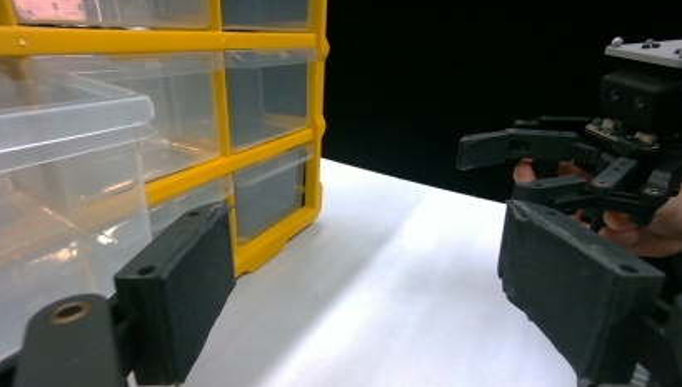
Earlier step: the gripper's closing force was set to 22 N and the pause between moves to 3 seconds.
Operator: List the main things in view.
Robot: A yellow-framed cabinet with clear drawers, black gripper jaws, a second black gripper, part of a hand and a white surface are in view.
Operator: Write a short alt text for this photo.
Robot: Gripper view of a yellow cabinet with clear drawers
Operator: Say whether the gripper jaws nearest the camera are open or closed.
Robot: The jaws nearest the camera are open, with a wide gap between them.
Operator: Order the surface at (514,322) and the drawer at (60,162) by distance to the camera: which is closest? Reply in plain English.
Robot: It's the drawer at (60,162).
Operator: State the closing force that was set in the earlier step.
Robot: 22 N
